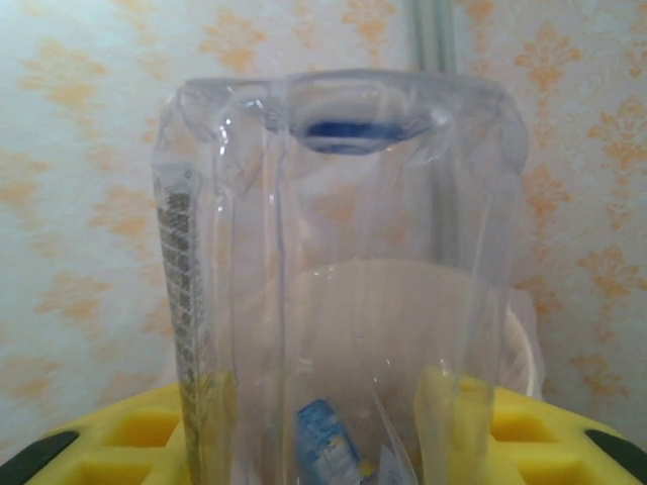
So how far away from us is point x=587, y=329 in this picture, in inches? 15.3
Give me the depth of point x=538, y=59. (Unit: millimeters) 333
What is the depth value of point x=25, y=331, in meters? 0.365
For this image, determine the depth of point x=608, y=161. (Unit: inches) 12.2
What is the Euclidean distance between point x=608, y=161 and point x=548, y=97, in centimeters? 7.4
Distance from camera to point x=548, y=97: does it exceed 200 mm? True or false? true
